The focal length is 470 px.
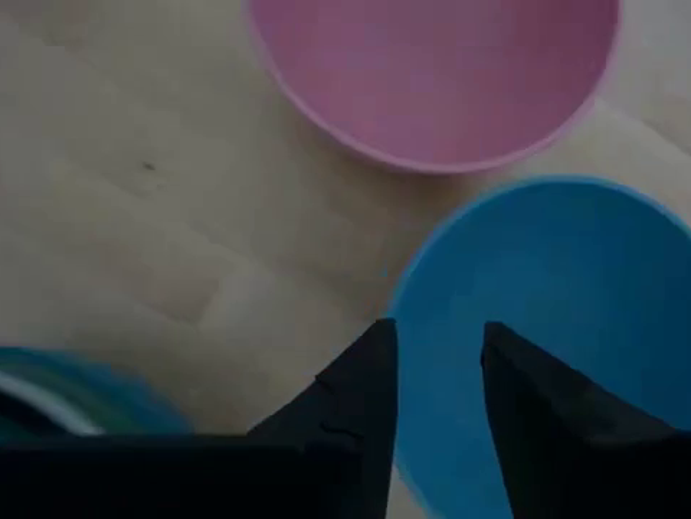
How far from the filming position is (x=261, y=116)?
243mm

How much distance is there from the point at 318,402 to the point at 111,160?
215 mm

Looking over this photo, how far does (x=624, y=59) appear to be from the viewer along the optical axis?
0.825 ft

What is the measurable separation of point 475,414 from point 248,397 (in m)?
0.113

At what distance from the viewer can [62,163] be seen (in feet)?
0.785

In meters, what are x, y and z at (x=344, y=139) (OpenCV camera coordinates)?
(0.000, -0.043, 0.170)

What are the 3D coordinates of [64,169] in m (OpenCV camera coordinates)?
(-0.135, -0.043, 0.239)

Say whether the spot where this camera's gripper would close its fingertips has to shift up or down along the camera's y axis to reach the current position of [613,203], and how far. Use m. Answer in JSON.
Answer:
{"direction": "up", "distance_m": 0.041}

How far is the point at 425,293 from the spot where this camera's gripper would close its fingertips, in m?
0.100

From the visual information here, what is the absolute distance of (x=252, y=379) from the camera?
0.239m

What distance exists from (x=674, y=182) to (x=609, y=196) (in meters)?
0.113

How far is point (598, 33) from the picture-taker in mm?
181

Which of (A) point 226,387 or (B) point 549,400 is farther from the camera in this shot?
(A) point 226,387

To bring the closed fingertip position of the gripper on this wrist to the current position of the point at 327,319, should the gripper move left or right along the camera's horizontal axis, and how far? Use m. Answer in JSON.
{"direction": "left", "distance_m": 0.030}

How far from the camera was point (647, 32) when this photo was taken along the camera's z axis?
0.253 meters

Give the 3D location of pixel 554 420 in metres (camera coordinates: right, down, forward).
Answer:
(0.029, 0.022, 0.062)

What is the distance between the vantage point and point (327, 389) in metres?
0.072

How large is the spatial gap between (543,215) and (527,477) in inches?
5.72

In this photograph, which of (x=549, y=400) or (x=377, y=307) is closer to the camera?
(x=549, y=400)

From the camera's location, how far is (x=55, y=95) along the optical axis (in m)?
0.240

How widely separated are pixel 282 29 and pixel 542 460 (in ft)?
0.599

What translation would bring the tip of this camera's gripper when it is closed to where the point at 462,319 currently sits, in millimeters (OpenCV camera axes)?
(37, 11, 119)

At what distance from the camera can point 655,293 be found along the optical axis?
195 mm

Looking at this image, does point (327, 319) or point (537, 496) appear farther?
point (327, 319)

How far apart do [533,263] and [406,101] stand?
0.325ft
